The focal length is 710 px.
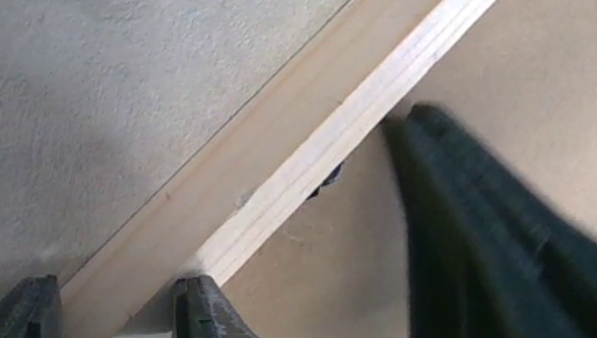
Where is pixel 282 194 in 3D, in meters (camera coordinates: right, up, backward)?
(-0.004, -0.006, -0.156)

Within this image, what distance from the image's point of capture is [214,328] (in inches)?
4.25

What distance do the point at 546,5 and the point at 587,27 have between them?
3.3cm

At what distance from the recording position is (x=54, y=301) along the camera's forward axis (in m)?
0.123

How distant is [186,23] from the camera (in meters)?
0.141

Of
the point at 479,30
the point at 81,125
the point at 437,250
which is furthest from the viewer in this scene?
the point at 479,30

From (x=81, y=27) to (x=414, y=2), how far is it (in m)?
0.079

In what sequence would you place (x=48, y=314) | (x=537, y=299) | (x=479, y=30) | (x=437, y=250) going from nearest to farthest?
(x=48, y=314) → (x=537, y=299) → (x=437, y=250) → (x=479, y=30)

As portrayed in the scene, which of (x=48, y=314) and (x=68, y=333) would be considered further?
(x=68, y=333)

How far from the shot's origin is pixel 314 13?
6.54 inches

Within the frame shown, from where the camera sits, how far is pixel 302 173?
6.20 inches

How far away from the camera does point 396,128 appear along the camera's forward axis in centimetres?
18.7

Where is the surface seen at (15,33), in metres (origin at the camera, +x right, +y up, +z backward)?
(-0.049, 0.024, -0.116)

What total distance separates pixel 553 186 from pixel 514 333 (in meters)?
0.162

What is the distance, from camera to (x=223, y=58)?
0.153 m

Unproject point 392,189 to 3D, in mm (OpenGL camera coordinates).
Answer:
(26, -6, -214)

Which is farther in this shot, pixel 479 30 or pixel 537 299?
pixel 479 30

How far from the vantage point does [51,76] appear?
0.408ft

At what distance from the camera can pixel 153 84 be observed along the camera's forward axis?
142 mm

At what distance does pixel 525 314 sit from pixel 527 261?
0.013m

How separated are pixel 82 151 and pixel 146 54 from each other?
2.3 centimetres
